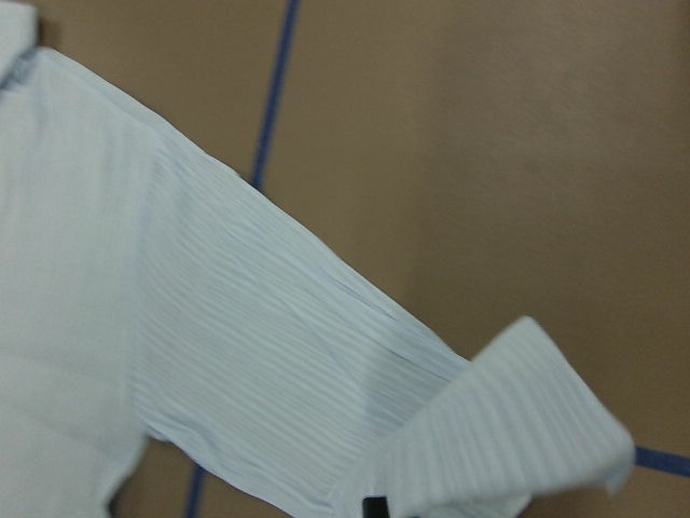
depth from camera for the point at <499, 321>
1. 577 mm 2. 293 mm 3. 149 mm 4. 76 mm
2

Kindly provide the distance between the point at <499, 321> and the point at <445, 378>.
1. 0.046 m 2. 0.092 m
1

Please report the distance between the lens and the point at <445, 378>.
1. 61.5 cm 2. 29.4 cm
2

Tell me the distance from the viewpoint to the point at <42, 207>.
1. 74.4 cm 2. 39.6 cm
2

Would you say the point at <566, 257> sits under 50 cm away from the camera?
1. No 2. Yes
2

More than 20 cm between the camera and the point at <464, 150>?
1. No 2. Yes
2

